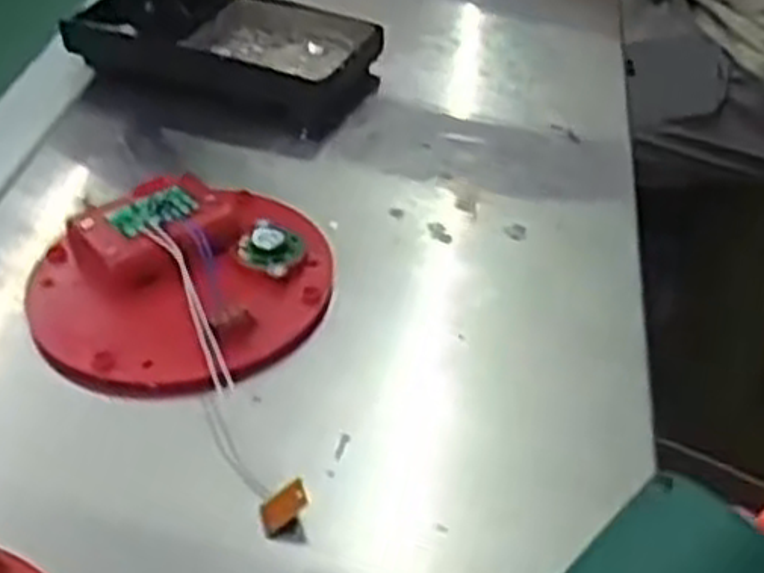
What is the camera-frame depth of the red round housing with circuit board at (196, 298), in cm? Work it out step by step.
Edge pixels: (26, 284), (333, 284)
Actual size across the view ≈ 12.5 cm
Size in the image = 333 - 26 = 307 px
Focal length ≈ 1080 px
Distance from the camera = focal length × actual size / size in the image = 1080 × 12.5 / 307 = 44.0 cm
